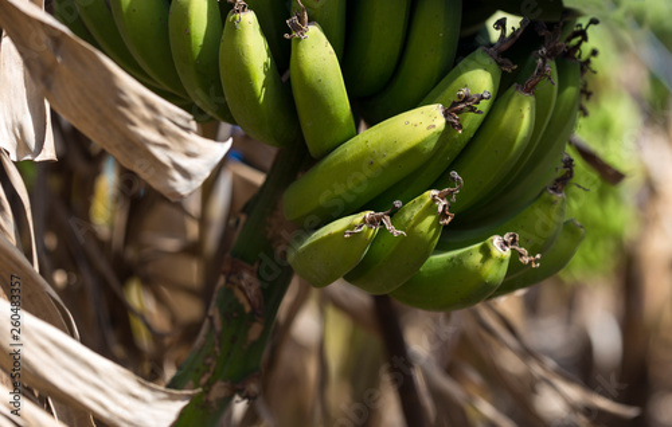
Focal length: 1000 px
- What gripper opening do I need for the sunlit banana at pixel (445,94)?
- 3.8 cm.
